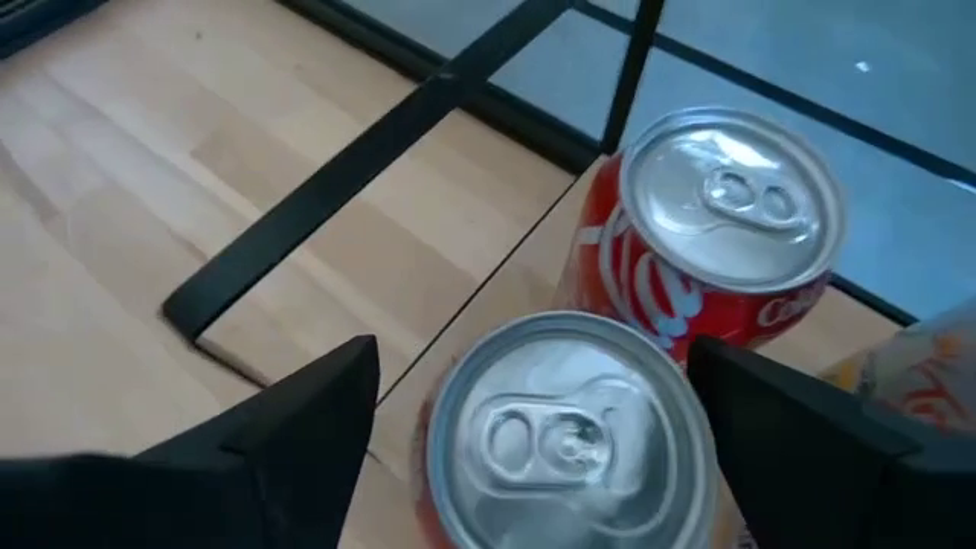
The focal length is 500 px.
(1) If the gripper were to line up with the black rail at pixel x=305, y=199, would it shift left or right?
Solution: left
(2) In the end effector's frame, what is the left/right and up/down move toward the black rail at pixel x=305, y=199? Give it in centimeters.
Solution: left by 5.0, up by 3.4
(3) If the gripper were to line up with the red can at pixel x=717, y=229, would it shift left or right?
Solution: right
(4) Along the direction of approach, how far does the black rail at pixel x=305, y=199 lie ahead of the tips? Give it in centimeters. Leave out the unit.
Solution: 1.0
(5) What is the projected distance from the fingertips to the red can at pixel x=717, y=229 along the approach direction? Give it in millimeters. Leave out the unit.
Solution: 19
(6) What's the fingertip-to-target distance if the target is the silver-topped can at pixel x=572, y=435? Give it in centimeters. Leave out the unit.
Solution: 1.9
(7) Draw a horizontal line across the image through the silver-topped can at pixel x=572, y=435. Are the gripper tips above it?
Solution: yes
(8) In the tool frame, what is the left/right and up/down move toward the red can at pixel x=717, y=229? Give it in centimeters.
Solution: right by 4.4, up by 2.5
